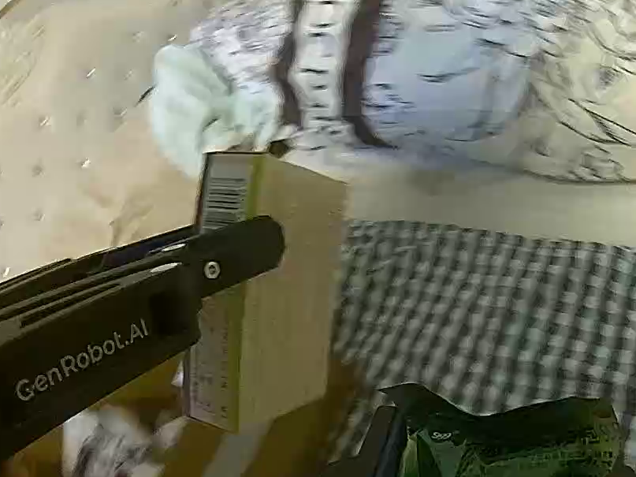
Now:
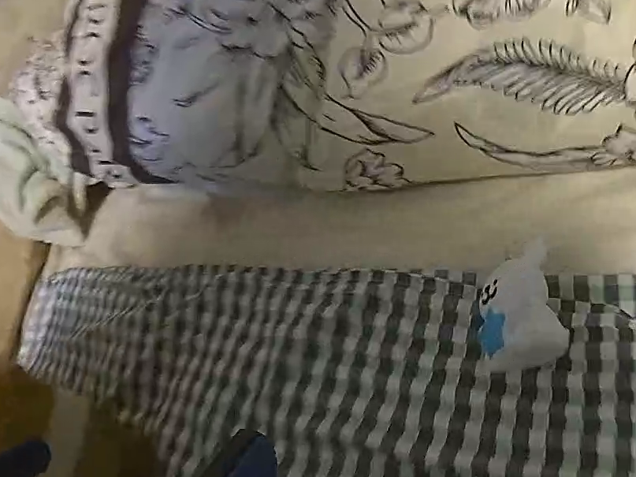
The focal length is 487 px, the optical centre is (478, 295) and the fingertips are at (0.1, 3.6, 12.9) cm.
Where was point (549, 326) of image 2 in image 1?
out of view
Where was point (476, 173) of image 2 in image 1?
out of view
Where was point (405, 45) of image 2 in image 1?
out of view
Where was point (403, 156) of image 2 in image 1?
[624, 156]
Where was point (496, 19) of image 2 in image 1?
out of view
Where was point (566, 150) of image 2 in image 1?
out of view
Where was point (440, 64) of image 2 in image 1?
out of view
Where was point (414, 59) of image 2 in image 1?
out of view
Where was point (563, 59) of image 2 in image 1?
out of view
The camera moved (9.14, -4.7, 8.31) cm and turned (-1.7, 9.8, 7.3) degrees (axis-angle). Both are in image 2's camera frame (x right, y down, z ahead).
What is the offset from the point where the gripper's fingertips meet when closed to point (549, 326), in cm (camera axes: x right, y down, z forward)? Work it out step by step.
In image 1: out of view, so can't triangulate
Depth ~ 25.6 cm
Right of the camera = (x - centre x) * depth / focal length = (549 - 478) * 25.6 / 487 = 3.7 cm
Down from the camera = (y - centre y) * depth / focal length = (326 - 295) * 25.6 / 487 = 1.6 cm
From the fingertips = (right, down, depth) - fingertips = (3.7, 1.6, 25.6) - (0.1, 3.6, 12.9) = (3.6, -2.0, 12.7) cm
If I closed now, would that point be between the fingertips? no
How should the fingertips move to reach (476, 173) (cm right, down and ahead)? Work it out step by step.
In image 1: out of view, so can't triangulate
Depth ~ 34.0 cm
Right of the camera ~ -0.2 cm
Down from the camera ~ -8.8 cm
From the fingertips = (right, down, depth) - fingertips = (-0.2, -8.8, 34.0) - (0.1, 3.6, 12.9) = (-0.3, -12.4, 21.1) cm
If I closed now, would that point be between the fingertips? no
